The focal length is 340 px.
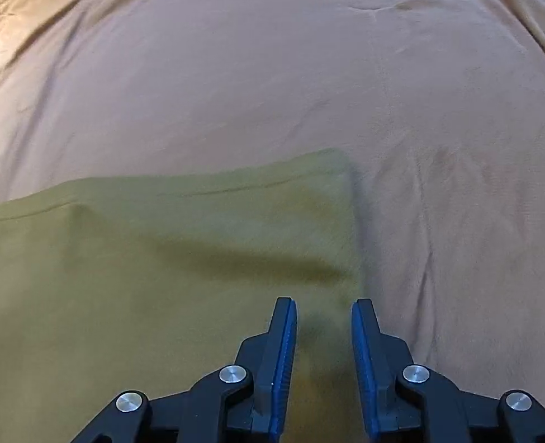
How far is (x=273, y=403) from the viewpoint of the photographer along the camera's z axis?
0.07 m

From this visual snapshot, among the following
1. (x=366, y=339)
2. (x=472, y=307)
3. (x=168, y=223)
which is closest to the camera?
(x=366, y=339)

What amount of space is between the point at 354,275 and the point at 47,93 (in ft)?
1.10

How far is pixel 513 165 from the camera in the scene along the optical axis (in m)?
0.15

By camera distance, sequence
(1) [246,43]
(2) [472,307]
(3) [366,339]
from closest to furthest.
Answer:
(3) [366,339] → (2) [472,307] → (1) [246,43]

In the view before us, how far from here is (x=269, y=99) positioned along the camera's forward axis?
201 millimetres

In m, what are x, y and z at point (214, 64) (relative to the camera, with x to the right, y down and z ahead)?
(-0.042, -0.108, 0.229)

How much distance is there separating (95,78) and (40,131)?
0.07 meters

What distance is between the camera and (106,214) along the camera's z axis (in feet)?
0.61

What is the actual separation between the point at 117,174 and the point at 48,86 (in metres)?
0.20

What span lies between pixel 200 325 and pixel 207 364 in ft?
0.06

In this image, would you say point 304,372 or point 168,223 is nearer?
point 304,372

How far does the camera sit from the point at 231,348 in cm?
13.8

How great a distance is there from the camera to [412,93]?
181 millimetres

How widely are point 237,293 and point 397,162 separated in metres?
0.10

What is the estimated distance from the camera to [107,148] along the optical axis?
0.22 metres

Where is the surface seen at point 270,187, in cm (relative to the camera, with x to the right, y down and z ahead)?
(-0.1, -1.6, 17.2)

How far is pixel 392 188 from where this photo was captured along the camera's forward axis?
156 millimetres

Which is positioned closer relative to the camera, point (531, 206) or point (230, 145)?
point (531, 206)

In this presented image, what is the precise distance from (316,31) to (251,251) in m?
0.17

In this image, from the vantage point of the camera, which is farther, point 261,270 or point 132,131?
point 132,131

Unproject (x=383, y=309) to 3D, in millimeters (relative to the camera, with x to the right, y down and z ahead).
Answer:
(43, 35, 134)

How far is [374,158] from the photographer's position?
0.17 metres
